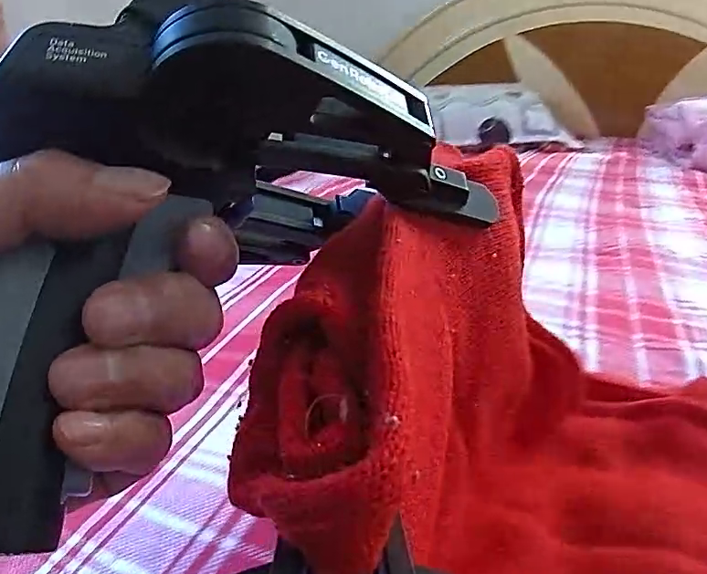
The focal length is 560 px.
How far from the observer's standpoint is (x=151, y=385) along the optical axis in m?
0.125

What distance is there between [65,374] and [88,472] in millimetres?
24

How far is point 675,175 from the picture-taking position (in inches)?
38.26

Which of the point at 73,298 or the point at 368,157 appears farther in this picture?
the point at 368,157

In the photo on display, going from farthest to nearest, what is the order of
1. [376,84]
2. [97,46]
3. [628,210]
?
[628,210] > [376,84] > [97,46]

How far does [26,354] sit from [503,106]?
1.325 metres

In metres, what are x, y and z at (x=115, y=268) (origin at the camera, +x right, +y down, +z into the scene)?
(-0.057, -0.006, 0.128)

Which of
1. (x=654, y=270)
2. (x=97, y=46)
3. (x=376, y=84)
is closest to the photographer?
(x=97, y=46)

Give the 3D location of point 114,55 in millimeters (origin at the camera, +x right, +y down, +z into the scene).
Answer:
(-53, -55, 113)

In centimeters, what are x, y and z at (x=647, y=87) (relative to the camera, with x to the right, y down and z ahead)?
(84.1, -61.0, 139.8)

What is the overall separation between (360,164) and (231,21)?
2.19 inches

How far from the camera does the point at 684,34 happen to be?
4.196 ft

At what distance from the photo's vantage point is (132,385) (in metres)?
0.121

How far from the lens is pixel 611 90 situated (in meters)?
1.455

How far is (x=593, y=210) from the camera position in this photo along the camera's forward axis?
2.483 ft

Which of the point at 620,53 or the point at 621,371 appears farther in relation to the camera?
the point at 620,53

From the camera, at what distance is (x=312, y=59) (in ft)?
0.411

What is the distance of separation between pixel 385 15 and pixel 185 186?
1.839 metres

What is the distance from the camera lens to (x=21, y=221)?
0.112 m

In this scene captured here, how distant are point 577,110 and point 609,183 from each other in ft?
2.398

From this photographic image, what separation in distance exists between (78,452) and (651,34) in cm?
171.5

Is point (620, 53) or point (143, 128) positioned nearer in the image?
point (143, 128)

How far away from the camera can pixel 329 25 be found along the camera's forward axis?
1.841m
